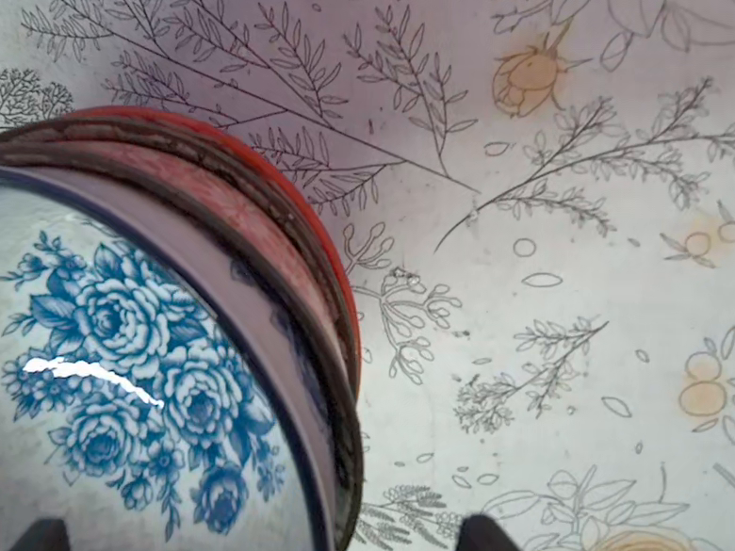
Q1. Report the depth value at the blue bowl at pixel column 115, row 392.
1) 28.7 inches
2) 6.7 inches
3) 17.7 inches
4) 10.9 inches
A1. 2) 6.7 inches

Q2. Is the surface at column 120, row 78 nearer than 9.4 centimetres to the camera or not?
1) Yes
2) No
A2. 2) No

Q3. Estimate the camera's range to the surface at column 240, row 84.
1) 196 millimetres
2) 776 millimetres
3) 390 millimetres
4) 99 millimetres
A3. 1) 196 millimetres

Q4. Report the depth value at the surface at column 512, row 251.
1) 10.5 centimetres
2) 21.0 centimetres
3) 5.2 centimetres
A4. 2) 21.0 centimetres

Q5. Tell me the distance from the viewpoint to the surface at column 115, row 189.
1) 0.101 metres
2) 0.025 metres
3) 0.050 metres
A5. 1) 0.101 metres

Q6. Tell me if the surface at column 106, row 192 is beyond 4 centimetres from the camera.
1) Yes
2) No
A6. 1) Yes

